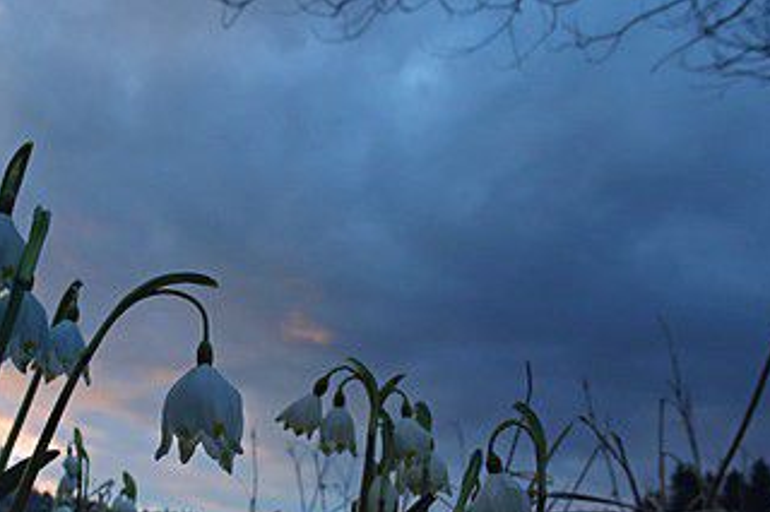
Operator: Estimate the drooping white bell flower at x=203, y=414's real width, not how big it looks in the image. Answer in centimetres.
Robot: 1.9cm
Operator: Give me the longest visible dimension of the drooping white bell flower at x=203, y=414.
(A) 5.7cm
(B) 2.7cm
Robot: (B) 2.7cm
